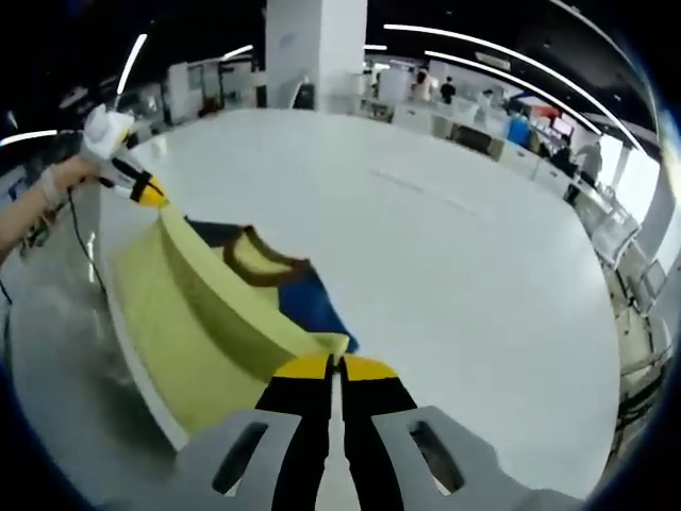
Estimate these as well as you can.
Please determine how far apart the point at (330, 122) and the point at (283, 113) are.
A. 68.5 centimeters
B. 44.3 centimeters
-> B
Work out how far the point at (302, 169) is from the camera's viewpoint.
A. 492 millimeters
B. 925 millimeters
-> A
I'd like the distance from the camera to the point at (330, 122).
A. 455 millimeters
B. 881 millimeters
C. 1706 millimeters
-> B
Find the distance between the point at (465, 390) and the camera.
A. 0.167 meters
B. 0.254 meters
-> A
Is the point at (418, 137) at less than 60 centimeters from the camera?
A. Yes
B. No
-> B
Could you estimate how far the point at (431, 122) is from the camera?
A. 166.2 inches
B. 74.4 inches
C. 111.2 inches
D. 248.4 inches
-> B
